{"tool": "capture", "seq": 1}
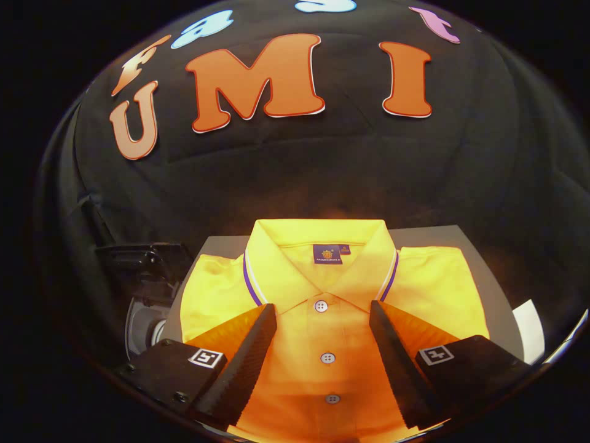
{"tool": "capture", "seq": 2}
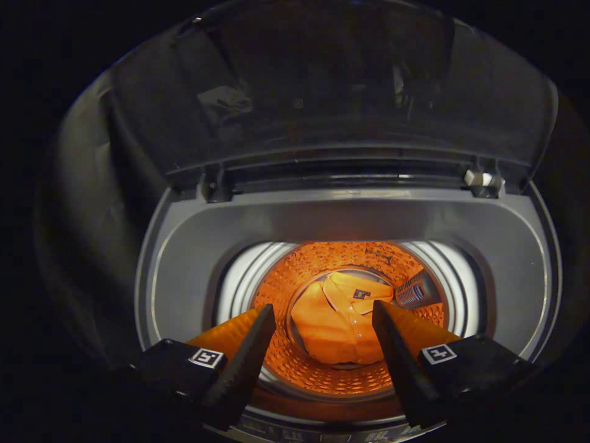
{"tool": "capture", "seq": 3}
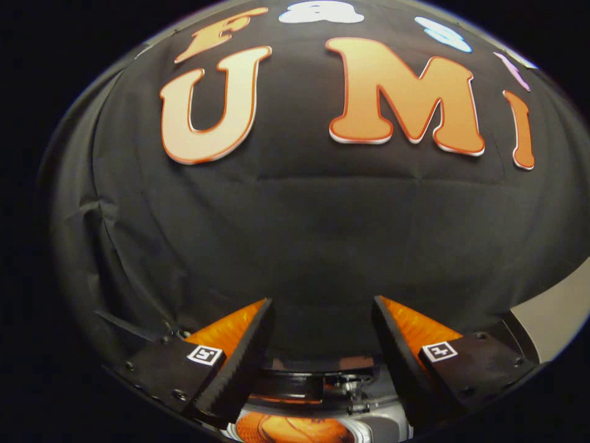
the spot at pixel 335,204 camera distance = 15.1 inches.
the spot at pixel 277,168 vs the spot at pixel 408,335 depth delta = 11.6 inches.
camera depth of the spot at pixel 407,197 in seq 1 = 22.7 inches.
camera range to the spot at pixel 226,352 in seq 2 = 3.0 inches.
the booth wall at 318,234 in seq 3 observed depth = 16.4 inches.
